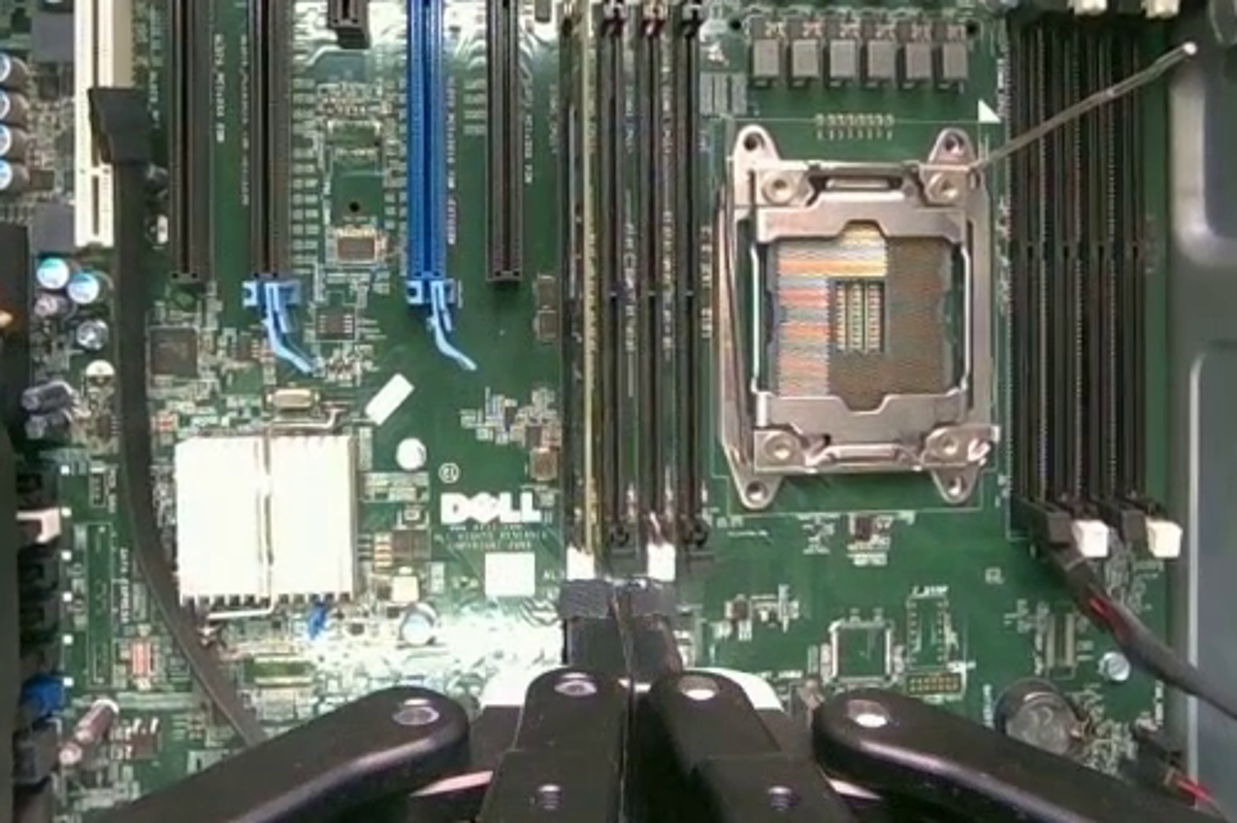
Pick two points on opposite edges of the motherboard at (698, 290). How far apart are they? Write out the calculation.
Physical span ≈ 30.2 cm
Edges: (34, 307), (1160, 279)
Span in the image = sqrt((1160 - 34)^2 + (307 - 279)^2) = 1126 px
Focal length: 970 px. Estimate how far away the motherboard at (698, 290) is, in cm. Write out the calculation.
Depth = focal length * physical span / span in the image = 970 * 30.2 / 1126 = 26.0 cm
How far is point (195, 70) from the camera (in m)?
0.250
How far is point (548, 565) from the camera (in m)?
0.259
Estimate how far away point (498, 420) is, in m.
0.258
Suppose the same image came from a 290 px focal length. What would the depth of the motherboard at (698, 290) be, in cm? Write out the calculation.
Depth = focal length * physical span / span in the image = 290 * 30.2 / 1126 = 7.8 cm
